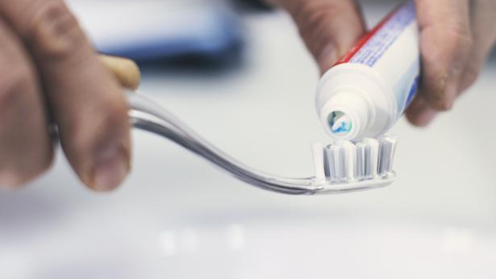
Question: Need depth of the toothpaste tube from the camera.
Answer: 0.376 m

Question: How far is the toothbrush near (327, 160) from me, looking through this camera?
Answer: 0.380 m

